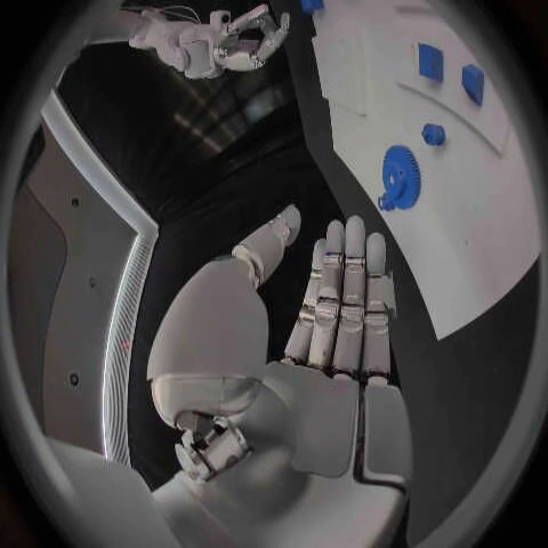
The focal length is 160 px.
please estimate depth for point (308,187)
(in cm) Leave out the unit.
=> 87.5
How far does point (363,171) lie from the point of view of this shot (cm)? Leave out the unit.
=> 22.3
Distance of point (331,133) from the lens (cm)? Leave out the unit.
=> 29.8
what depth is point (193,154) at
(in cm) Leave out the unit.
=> 101.5
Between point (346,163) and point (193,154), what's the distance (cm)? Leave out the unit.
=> 125.1
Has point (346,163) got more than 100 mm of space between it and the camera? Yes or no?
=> yes
